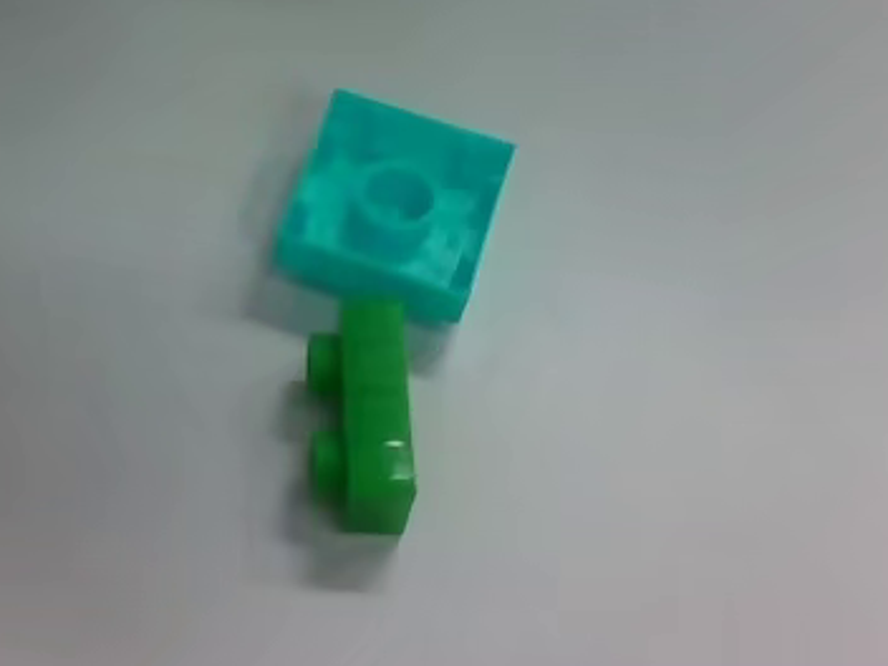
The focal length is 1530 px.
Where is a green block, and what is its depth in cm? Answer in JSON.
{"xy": [364, 460], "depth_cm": 21.3}
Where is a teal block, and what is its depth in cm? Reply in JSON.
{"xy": [397, 195], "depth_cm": 24.9}
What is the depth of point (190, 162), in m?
0.259
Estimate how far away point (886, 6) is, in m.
0.291
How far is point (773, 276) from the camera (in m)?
0.253
